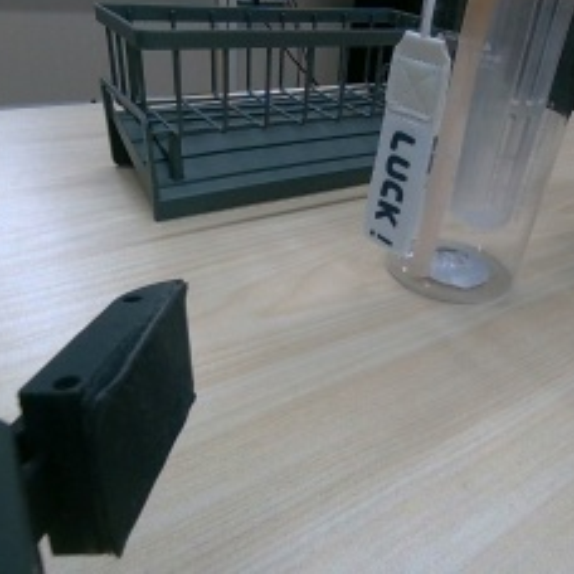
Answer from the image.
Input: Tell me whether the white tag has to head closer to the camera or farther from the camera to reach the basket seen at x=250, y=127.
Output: farther
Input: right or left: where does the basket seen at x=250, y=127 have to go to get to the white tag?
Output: right
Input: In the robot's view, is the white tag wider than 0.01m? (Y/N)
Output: Y
